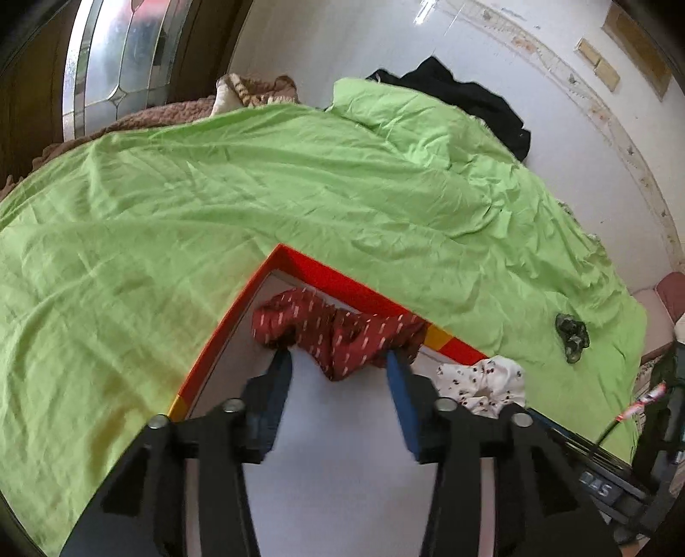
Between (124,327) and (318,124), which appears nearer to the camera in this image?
(124,327)

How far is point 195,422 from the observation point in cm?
7.1

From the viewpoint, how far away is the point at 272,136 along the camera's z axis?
31.6 centimetres

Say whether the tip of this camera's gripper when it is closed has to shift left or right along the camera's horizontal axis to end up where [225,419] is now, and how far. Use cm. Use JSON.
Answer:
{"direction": "left", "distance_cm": 3.5}

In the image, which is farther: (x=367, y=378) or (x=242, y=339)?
(x=367, y=378)

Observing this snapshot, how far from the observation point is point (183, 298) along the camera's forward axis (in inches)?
5.72

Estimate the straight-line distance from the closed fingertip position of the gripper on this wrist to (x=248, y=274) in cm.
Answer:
9.0

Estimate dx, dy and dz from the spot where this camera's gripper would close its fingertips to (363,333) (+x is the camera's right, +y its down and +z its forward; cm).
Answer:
(1.2, -1.1, 0.1)

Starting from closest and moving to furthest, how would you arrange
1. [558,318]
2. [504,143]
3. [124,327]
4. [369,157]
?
[124,327]
[369,157]
[558,318]
[504,143]

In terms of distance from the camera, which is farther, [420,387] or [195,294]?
[195,294]

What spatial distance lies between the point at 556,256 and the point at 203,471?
60.3 centimetres

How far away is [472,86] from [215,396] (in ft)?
2.52

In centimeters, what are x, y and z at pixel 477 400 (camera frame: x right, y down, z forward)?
(10.3, 8.6, 16.6)

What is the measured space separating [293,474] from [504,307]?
35.4 cm

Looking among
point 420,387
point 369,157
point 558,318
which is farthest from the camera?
point 558,318

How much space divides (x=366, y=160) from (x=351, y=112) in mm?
190

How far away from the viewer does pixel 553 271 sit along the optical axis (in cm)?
40.5

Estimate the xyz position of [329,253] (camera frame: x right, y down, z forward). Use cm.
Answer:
(-0.9, -2.9, 22.8)

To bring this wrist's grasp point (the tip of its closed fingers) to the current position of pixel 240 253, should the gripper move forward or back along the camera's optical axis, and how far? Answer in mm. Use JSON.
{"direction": "forward", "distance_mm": 50}

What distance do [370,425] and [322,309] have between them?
0.262 ft

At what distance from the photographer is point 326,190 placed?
29.8 cm

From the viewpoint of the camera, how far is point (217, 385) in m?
0.12

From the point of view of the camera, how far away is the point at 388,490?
0.407 feet

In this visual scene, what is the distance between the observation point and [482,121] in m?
0.41

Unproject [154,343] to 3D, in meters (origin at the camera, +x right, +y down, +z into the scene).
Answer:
(-0.106, 0.032, 0.121)

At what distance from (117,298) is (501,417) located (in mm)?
201

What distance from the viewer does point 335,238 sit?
24.0 centimetres
